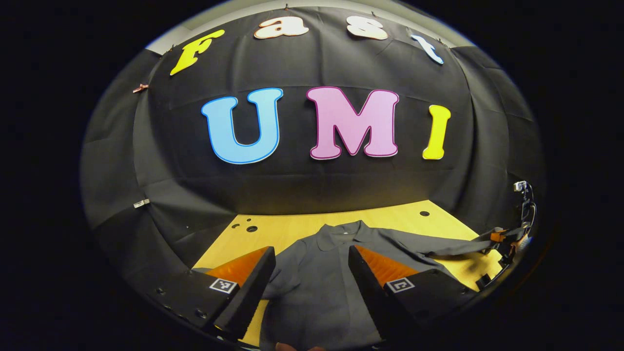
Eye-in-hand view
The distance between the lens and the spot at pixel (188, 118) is 6.2 in.
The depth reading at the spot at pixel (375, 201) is 10.3 in.
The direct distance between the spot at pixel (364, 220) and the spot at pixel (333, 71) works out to 10.1 in.
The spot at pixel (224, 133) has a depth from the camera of 6.9 in.
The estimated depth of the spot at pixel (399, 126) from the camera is 7.5 in.
